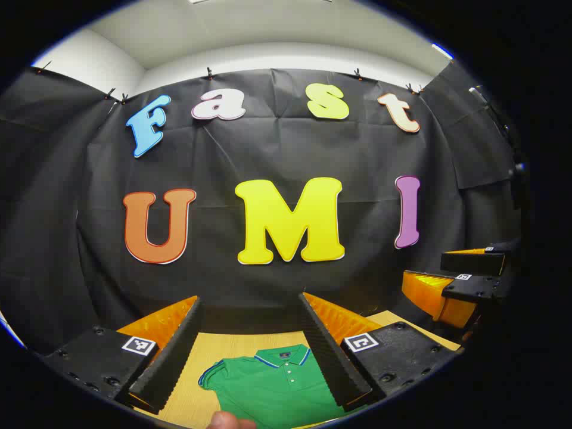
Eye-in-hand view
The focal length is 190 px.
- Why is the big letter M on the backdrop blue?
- The big letter M is yellow, not blue.
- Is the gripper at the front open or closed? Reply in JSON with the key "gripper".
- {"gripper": "open"}
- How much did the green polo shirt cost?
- Can't tell from the photo.
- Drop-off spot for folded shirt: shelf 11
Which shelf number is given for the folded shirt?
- Shelf 11
- Let me know the depth of the wooden table at (230,345). (in meters) Use a full sentence.
- The distance from the camera to the wooden table at (230,345) is 0.484 m.
